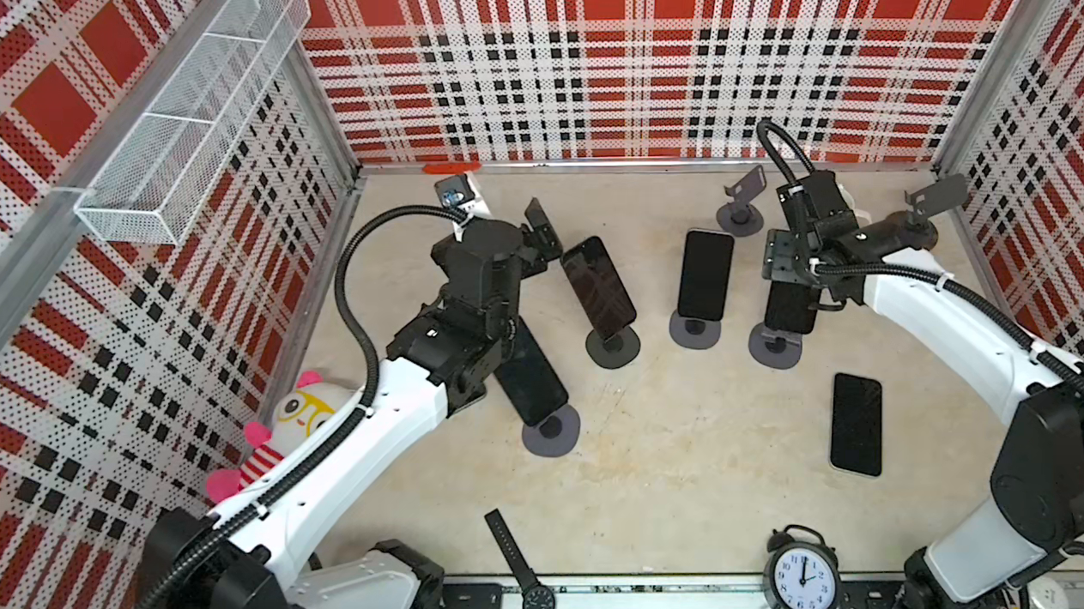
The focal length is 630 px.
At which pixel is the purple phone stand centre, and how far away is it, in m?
(739, 218), 1.143 m
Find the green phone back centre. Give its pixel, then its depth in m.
(707, 255), 0.909 m
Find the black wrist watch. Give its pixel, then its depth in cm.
(539, 601), 75.6 cm
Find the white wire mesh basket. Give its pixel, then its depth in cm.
(150, 189), 69.4 cm
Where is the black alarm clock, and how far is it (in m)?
(801, 575), 0.753 m
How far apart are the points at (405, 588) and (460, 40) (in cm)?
81.0
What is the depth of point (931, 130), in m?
1.212
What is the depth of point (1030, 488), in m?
0.467
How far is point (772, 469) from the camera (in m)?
0.872
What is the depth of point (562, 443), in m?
0.894
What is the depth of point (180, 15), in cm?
81.1
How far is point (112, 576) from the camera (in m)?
0.692
